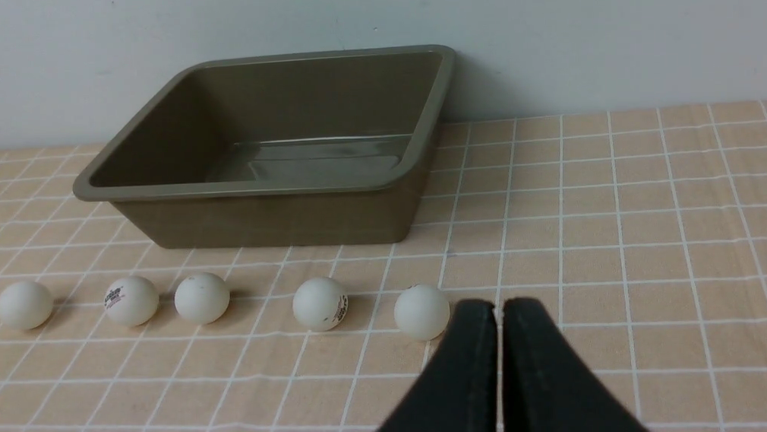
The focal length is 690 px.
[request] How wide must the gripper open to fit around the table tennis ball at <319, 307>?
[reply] 4.0 cm
